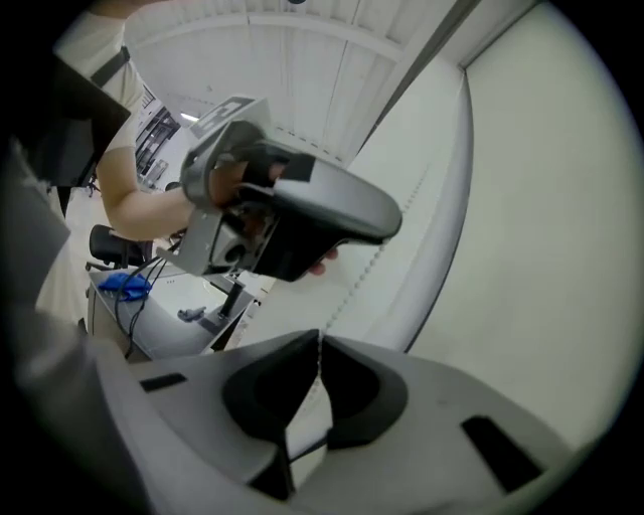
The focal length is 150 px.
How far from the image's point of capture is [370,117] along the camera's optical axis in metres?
1.098

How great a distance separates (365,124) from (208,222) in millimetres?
1782

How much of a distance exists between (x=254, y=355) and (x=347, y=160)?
2.410 meters

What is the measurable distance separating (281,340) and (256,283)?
1605mm

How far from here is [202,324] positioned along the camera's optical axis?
19.25 inches

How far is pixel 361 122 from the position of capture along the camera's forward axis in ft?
4.446

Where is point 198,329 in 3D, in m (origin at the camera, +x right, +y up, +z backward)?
(-0.467, -0.279, -0.448)

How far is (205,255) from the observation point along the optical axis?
3.92 inches

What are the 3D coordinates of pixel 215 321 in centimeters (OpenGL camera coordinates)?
(-45.1, -27.9, -53.9)

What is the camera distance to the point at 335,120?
150.2 centimetres

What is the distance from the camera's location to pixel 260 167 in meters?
0.104

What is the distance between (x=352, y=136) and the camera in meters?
1.622

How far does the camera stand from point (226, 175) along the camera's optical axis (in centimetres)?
10.3

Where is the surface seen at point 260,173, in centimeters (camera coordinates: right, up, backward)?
(-4.8, 6.3, -10.4)

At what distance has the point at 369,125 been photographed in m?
1.192

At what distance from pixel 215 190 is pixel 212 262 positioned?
58mm
